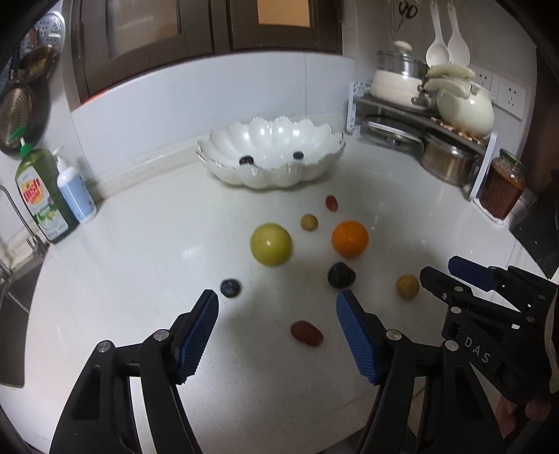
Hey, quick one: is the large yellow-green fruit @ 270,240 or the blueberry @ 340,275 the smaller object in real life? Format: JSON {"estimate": "blueberry"}
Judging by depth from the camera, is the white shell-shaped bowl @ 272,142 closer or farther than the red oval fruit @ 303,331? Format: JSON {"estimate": "farther"}
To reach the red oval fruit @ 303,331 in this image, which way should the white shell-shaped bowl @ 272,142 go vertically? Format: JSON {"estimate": "down"}
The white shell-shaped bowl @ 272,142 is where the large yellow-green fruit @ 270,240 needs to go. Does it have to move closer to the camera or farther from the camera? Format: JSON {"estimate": "farther"}
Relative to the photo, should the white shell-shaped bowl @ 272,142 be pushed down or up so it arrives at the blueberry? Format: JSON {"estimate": "down"}
